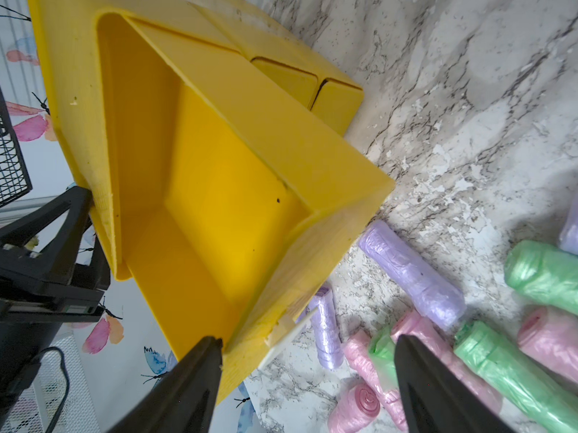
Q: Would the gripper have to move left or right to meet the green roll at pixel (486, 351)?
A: Right, no doubt.
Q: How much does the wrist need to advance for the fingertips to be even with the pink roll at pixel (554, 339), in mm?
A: Close to 56 mm.
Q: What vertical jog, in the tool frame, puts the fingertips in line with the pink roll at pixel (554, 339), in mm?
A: For the arm to point straight at the pink roll at pixel (554, 339), its up/down shift in the gripper's own frame is 64 mm down.
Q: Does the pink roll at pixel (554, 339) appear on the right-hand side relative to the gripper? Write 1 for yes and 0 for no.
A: 1
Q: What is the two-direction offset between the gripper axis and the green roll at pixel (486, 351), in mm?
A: Move the gripper 154 mm right and 102 mm down.
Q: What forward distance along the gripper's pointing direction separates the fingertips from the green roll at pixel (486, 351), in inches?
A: Estimated 2.9 in.
